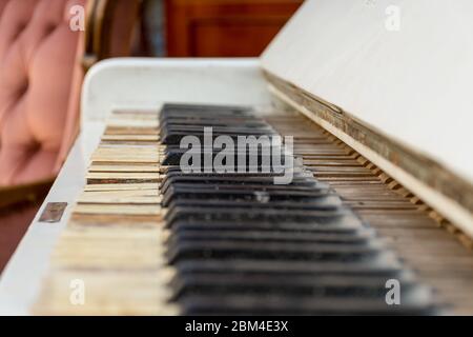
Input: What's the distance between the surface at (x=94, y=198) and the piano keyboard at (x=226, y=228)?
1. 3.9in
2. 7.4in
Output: 1
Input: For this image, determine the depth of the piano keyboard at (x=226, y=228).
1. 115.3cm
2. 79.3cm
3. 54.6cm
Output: 3
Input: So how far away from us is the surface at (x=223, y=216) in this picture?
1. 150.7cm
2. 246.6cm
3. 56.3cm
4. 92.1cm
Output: 3
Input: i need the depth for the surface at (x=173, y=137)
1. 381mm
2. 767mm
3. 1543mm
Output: 2
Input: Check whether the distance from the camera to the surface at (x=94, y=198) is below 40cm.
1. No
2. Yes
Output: 1
